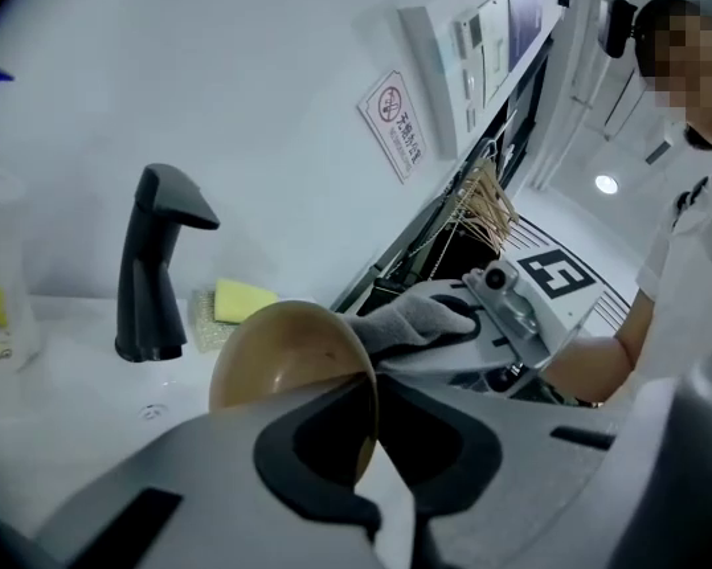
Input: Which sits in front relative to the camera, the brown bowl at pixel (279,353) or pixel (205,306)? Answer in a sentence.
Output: Out of the brown bowl at pixel (279,353) and pixel (205,306), closest to the camera is the brown bowl at pixel (279,353).
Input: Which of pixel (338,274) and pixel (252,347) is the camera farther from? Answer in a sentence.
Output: Of pixel (338,274) and pixel (252,347), the one farther from the camera is pixel (338,274).
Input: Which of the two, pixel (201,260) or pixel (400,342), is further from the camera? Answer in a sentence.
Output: Of pixel (201,260) and pixel (400,342), the camera is farther from pixel (201,260).
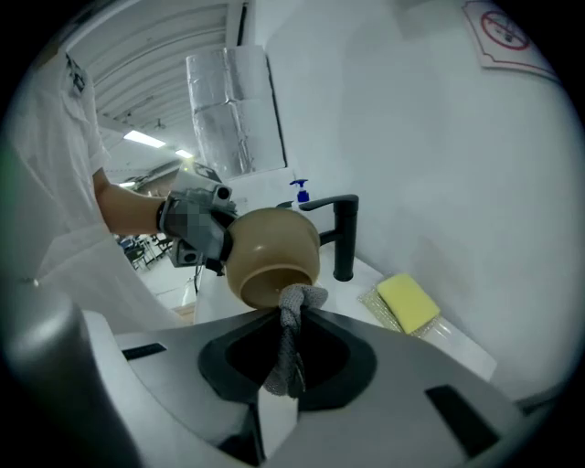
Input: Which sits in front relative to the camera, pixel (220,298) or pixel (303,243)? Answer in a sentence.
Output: Out of pixel (220,298) and pixel (303,243), closest to the camera is pixel (303,243).
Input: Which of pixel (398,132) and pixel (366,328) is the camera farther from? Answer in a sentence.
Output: Of pixel (398,132) and pixel (366,328), the one farther from the camera is pixel (398,132).
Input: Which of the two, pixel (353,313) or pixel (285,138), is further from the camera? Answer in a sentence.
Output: Of pixel (353,313) and pixel (285,138), the camera is farther from pixel (285,138).
